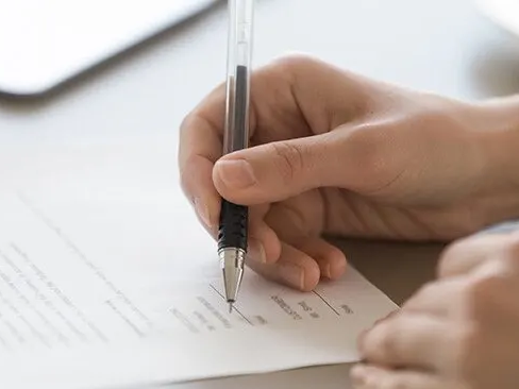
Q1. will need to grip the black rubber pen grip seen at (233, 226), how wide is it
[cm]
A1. 1.2

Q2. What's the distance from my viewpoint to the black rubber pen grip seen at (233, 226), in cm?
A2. 86.1

